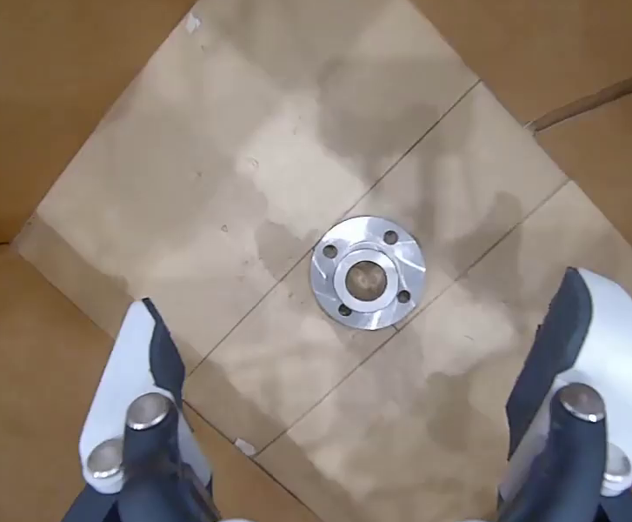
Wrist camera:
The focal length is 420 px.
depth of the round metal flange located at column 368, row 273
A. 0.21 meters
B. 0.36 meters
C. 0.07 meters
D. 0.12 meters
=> A.
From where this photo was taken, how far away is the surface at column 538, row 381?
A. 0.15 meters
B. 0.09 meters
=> B.
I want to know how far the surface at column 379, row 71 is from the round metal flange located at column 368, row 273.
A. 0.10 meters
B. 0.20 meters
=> A.
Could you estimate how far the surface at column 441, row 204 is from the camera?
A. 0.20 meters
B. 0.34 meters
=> A.
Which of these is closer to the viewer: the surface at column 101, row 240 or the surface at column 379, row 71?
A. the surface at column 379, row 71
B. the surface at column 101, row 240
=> A.
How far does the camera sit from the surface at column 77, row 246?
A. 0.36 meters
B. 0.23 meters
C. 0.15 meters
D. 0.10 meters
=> B.
